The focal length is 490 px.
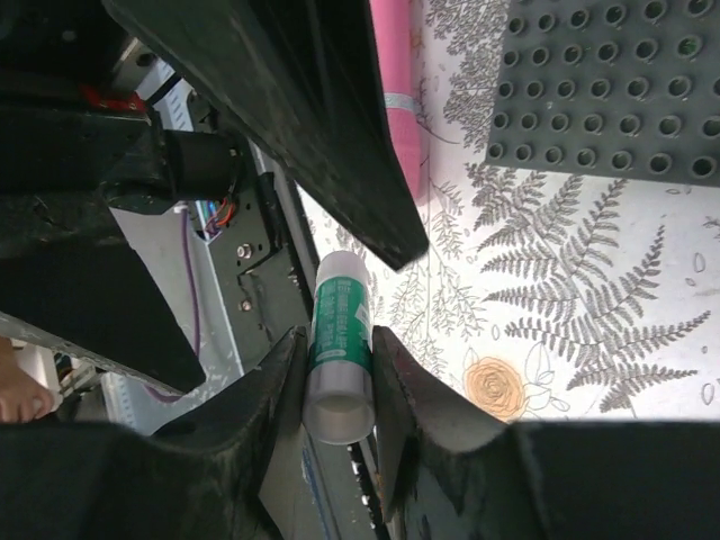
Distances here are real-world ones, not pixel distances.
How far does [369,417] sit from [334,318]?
0.115 ft

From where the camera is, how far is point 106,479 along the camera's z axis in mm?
32

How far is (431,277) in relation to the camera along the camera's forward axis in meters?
0.32

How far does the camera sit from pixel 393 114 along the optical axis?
0.29 meters

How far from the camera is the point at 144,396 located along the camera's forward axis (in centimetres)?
67.7

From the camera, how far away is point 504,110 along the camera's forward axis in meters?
0.27

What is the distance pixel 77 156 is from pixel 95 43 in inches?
1.41

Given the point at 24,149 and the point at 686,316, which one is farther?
the point at 686,316

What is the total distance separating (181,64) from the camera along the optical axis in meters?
0.08

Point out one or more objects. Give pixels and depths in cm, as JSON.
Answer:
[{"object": "dark grey studded mat", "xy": [649, 91], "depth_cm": 22.1}]

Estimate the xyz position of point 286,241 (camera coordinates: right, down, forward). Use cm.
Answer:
(-6.4, -2.5, 42.2)

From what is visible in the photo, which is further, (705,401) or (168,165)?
(168,165)

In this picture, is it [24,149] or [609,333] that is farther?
[609,333]

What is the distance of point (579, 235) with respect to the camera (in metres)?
0.26

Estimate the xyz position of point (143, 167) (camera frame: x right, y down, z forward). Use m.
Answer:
(-0.163, -0.077, 0.360)

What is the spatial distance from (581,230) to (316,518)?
33.4 cm

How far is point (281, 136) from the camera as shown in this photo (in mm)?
87
